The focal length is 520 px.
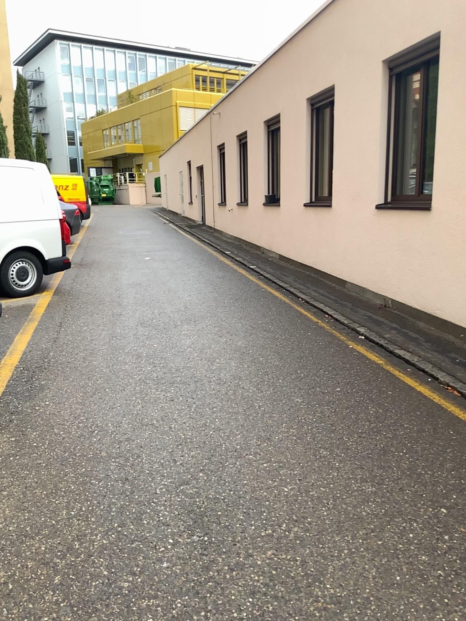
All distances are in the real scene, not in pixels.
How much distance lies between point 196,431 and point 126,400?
0.72 metres

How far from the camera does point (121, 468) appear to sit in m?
2.85

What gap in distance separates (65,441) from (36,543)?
91 centimetres

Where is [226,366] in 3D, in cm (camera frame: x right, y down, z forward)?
(-5, 54, 446)

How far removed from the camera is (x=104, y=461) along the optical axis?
292 cm

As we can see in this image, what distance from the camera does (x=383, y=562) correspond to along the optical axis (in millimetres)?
2160

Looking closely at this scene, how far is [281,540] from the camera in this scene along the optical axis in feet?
7.48

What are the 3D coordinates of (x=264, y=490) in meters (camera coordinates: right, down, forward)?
(0.17, 0.96, 2.66)

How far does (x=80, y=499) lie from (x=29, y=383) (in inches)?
67.7

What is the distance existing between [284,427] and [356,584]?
1.37 meters

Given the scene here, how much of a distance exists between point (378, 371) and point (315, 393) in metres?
0.79

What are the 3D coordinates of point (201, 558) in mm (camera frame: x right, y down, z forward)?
(-129, 1072, 2172)

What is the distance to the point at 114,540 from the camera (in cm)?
227

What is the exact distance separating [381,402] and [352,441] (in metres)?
0.69

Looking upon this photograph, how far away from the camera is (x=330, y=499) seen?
8.47 ft

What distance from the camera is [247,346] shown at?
16.3 feet

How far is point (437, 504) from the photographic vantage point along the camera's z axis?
101 inches

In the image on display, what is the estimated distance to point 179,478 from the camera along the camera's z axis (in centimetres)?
277
